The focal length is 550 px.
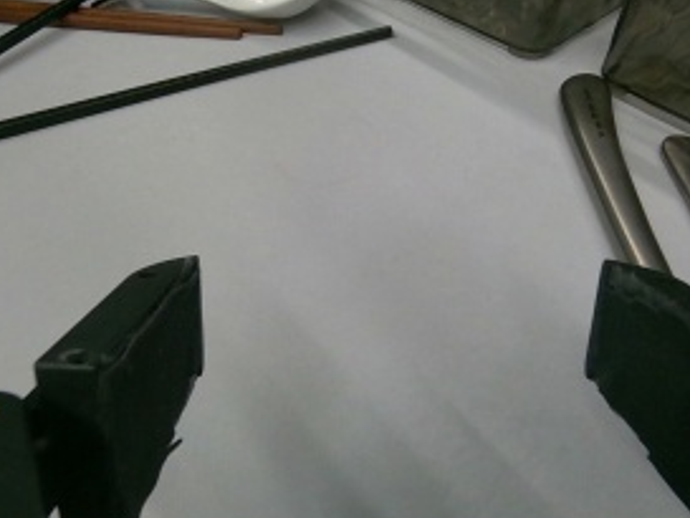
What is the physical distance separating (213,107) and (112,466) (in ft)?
0.573

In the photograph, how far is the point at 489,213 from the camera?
0.561ft

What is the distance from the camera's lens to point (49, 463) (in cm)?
6.4

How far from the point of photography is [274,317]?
154 mm

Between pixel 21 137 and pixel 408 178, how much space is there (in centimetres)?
15.4

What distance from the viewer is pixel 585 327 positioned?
14.4 cm

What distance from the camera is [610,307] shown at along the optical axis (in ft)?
0.290

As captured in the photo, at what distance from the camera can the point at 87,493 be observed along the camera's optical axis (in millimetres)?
66

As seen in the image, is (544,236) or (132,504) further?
(544,236)

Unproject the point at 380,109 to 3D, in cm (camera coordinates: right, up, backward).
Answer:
(1.3, 5.7, -20.7)

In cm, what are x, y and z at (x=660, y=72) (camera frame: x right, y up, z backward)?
(10.7, 6.4, -18.5)

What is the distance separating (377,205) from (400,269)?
26mm

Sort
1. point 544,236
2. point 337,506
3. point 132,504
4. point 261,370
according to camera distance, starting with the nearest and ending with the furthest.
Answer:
point 132,504
point 337,506
point 261,370
point 544,236

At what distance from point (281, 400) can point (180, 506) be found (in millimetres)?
33

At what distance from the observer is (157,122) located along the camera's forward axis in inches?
8.40

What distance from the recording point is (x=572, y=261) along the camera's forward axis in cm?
15.7

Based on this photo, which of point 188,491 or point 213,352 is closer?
point 188,491

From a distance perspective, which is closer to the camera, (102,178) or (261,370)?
(261,370)

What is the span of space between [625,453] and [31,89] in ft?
0.843

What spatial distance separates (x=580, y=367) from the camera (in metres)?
0.138

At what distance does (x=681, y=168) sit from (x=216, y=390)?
0.514ft

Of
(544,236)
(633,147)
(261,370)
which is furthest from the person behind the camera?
(633,147)

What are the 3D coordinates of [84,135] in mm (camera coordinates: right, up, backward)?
(-102, 48, -212)
